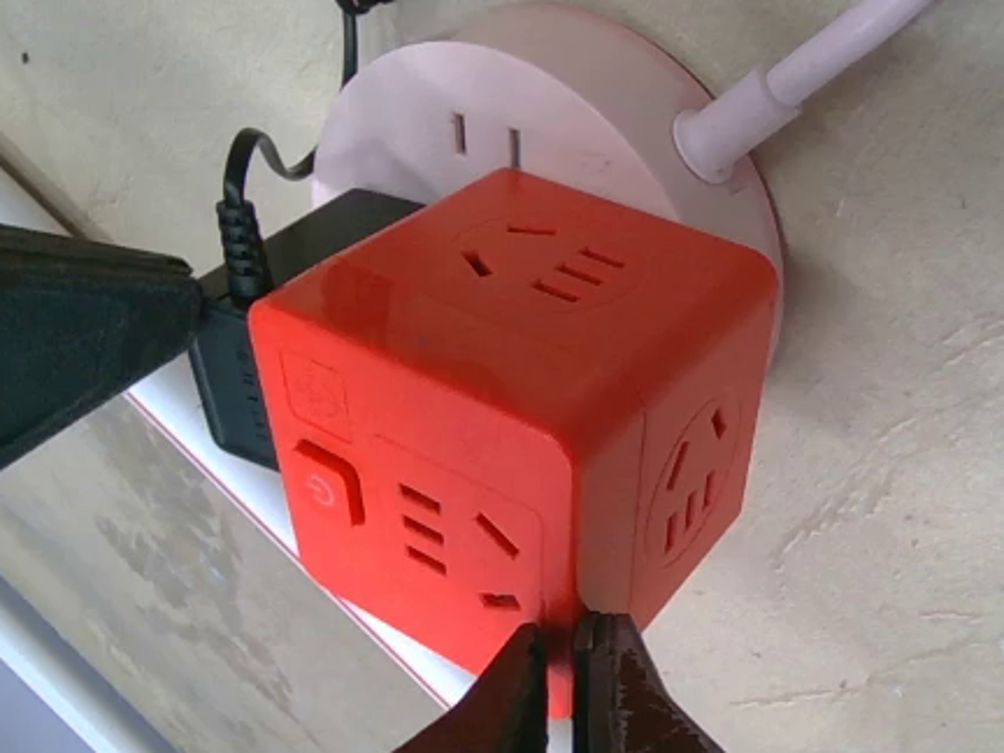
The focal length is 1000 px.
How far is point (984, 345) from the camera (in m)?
0.18
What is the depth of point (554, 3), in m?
0.19
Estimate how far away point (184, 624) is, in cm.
48.1
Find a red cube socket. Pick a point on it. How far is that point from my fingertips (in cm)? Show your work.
Where the fingertips would meet: at (579, 633), depth ≈ 14.8 cm
Red cube socket: at (512, 361), depth ≈ 13.4 cm
Forward = object depth - fingertip depth = 13.4 - 14.8 = -1.4 cm
Right of the fingertips ≈ -0.8 cm
Down from the fingertips ≈ -3.9 cm
Total distance = √(forward² + right² + down²) = √((-1.4)² + (-0.8)² + (-3.9)²) = 4.2 cm
